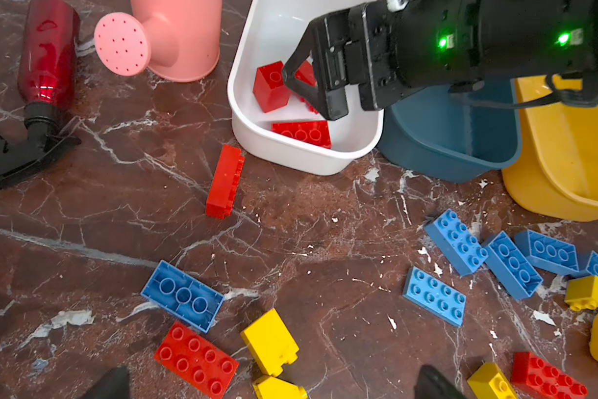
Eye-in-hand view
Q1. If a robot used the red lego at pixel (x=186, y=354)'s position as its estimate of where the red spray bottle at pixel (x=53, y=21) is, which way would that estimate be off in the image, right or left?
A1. Right

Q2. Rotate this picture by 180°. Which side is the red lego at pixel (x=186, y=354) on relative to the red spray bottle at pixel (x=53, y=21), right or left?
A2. Left

